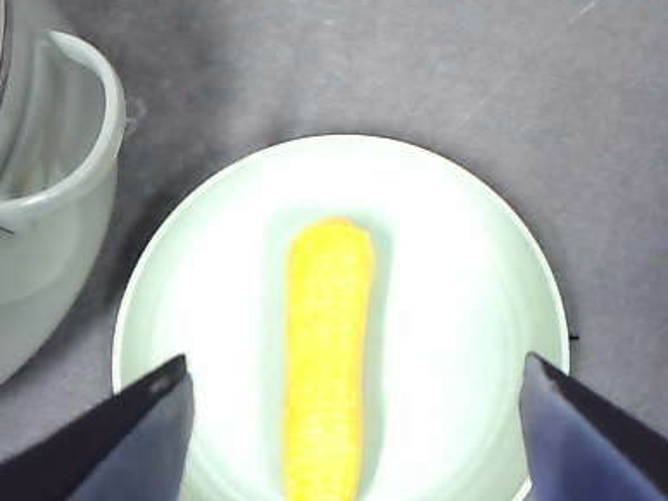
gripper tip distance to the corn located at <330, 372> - 8 in
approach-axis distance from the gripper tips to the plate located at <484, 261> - 9 in
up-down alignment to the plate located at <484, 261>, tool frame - 3 in down
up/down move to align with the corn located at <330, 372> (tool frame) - 4 in down
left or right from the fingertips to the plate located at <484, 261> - right
